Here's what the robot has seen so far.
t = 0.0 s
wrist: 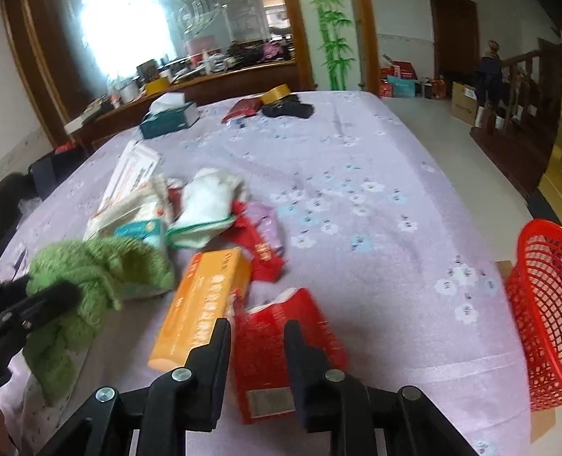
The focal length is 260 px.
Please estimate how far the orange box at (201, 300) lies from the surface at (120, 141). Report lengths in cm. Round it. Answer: 77 cm
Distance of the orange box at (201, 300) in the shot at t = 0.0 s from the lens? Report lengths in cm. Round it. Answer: 17 cm
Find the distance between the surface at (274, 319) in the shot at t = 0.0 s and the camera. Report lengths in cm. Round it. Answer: 15 cm
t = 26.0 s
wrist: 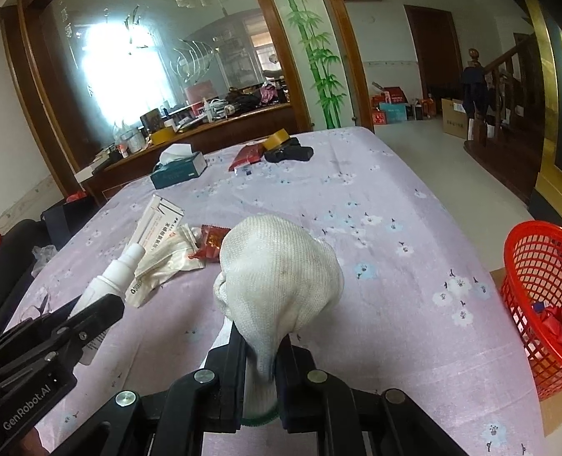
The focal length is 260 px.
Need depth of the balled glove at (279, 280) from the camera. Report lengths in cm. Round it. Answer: 10 cm
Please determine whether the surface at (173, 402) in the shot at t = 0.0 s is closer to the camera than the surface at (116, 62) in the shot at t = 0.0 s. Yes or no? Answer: yes
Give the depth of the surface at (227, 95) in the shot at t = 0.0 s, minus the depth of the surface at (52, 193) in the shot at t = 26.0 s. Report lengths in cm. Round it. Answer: -36 cm
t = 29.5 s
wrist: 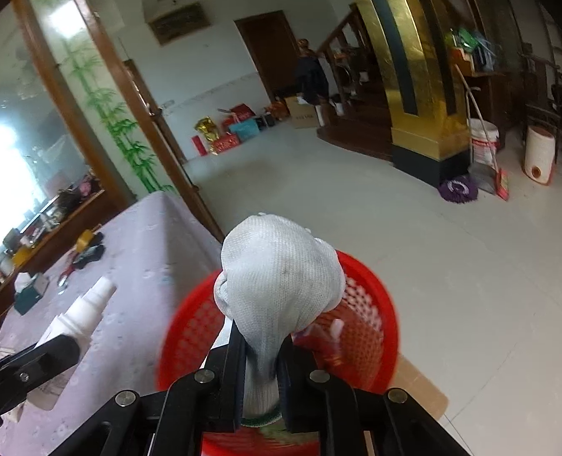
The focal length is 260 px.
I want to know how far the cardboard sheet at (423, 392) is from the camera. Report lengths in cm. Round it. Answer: 24 cm
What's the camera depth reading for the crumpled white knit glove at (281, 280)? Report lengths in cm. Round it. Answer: 10 cm
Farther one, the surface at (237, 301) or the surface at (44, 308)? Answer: the surface at (44, 308)
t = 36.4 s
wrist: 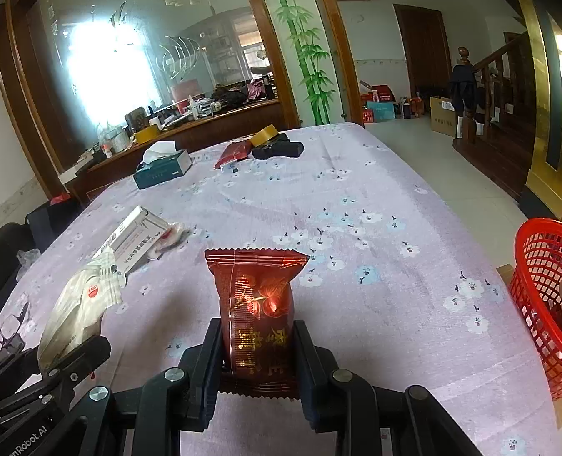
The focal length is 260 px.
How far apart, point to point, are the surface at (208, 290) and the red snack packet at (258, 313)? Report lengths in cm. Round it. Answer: 17 cm
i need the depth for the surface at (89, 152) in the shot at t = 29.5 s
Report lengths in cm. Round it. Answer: 76 cm
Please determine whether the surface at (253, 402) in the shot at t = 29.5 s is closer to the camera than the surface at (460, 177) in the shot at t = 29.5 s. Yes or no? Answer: yes
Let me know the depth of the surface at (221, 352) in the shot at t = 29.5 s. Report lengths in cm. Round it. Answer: 9 cm
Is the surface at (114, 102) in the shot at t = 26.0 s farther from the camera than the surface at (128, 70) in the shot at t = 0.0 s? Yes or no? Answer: yes
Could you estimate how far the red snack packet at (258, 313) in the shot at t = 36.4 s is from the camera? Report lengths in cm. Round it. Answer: 10 cm
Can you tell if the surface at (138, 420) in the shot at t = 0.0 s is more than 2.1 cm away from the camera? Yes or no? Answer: yes
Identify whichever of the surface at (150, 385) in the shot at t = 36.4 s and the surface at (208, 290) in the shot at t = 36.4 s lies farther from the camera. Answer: the surface at (208, 290) in the shot at t = 36.4 s
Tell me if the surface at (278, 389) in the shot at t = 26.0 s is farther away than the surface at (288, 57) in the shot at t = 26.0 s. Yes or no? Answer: no
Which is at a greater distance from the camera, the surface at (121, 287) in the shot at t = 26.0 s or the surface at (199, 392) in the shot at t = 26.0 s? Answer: the surface at (121, 287) in the shot at t = 26.0 s
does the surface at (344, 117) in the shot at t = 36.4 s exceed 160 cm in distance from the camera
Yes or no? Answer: no
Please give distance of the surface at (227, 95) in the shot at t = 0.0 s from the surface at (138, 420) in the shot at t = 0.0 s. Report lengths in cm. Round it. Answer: 99 cm
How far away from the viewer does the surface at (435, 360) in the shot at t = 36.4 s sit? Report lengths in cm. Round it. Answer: 14 cm
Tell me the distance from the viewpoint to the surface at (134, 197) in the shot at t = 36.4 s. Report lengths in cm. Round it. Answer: 60 cm
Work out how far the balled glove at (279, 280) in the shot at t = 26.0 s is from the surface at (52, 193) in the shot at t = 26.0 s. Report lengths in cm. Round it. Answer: 192 cm
